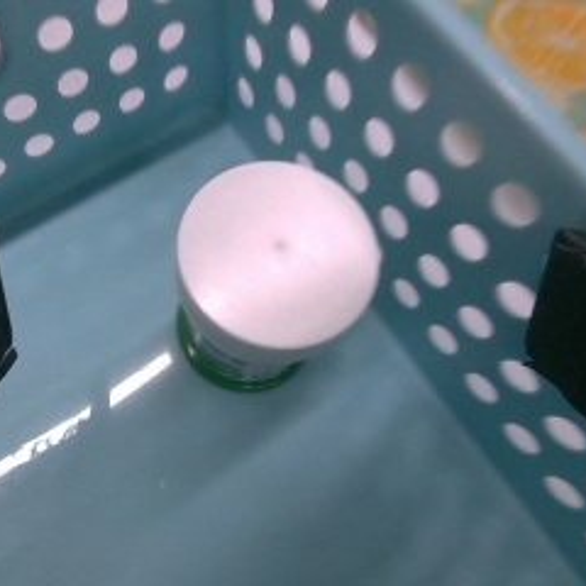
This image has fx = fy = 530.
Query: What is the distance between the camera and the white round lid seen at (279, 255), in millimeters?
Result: Roughly 102 millimeters from the viewpoint.
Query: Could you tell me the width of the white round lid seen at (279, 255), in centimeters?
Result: It measures about 3.9 centimeters.
